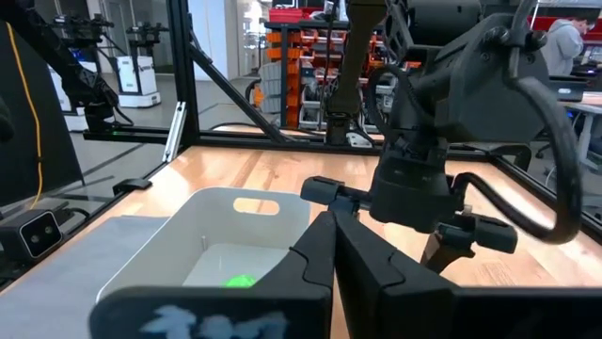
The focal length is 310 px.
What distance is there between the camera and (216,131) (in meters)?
0.84

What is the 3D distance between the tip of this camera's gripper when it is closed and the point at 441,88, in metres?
0.15

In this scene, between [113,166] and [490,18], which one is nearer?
[490,18]

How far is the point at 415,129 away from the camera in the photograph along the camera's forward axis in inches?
10.19

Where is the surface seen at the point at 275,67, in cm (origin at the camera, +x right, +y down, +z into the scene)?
(-24.4, -95.9, 279.7)

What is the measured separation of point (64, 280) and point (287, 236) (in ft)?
0.82

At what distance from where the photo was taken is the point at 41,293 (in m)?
0.31

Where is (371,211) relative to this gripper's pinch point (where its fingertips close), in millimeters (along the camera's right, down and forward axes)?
(52, 17, 165)

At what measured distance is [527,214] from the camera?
0.50 metres

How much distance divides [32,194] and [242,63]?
134.05 inches

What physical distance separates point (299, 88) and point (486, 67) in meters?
2.69

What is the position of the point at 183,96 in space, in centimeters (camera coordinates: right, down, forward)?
(-28.1, -17.9, 72.3)

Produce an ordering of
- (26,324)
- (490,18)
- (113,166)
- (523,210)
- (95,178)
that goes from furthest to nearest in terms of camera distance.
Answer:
(113,166), (95,178), (523,210), (26,324), (490,18)

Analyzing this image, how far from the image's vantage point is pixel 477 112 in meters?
0.19

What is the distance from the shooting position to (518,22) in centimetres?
17.9

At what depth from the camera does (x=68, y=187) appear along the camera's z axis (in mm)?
2451

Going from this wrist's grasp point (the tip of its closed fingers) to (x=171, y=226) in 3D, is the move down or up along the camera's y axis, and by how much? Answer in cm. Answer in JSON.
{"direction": "down", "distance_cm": 3.7}

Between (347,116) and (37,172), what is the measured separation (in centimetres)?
251.2

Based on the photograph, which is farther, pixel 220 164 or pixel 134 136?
pixel 134 136

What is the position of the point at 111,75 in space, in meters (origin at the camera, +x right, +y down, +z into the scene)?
(-2.418, -1.217, 3.833)

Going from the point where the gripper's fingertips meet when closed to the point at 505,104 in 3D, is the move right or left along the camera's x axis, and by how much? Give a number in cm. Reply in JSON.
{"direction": "right", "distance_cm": 11.5}

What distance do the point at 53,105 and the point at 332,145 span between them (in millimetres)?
2418

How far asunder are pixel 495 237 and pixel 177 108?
0.68 meters

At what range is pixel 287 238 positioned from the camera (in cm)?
38.9

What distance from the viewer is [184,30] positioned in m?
0.67

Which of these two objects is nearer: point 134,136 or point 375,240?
point 375,240

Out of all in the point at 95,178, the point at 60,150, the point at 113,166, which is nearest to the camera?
the point at 60,150
